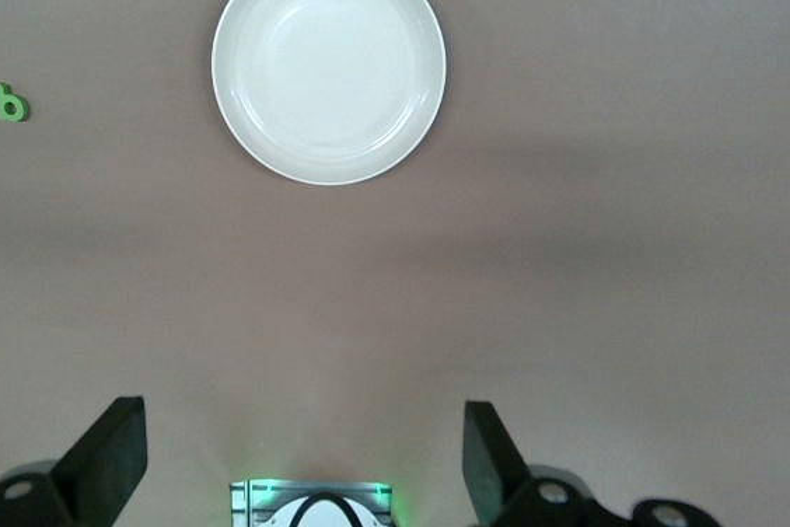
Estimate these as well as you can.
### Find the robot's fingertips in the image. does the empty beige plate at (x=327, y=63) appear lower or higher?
higher

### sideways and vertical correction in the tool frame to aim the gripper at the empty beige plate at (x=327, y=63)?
left by 0.2cm and up by 15.5cm

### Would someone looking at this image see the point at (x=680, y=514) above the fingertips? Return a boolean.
false

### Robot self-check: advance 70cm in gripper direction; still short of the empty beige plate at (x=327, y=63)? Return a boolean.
false

